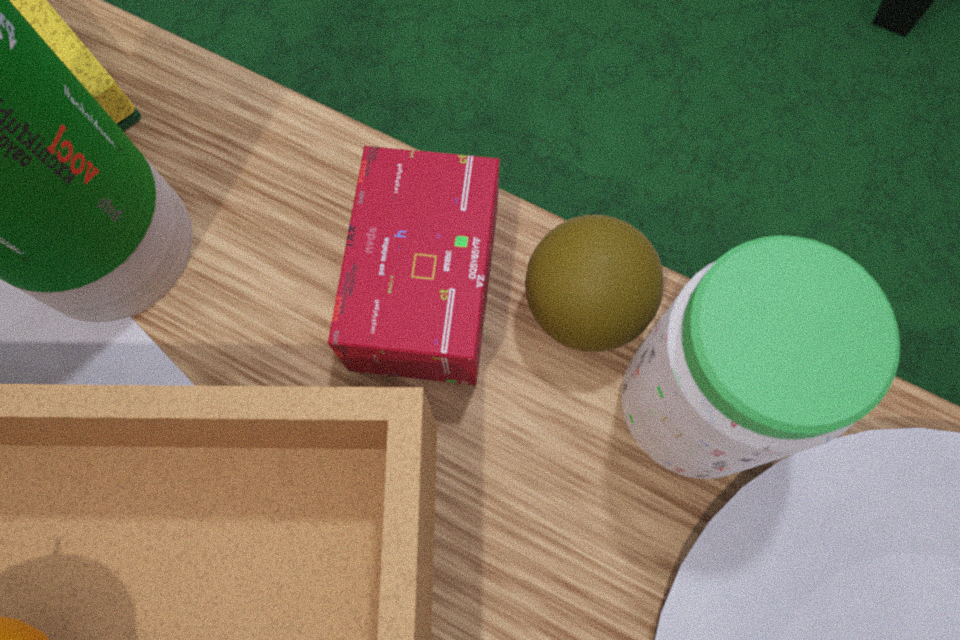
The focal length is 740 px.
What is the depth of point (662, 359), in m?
0.24
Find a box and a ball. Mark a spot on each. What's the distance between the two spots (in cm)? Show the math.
Box: pixel (417, 265), depth ≈ 28.9 cm
Ball: pixel (594, 283), depth ≈ 27.8 cm
Difference across the image ≈ 6.8 cm
Depth difference = 28.9 - 27.8 = 1.1 cm
Distance = √(difference across the image² + depth difference²) = √(6.8² + 1.1²) = 6.9 cm
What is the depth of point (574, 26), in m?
1.31
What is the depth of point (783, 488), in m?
0.29
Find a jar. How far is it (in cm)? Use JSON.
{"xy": [761, 359], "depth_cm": 21.1}
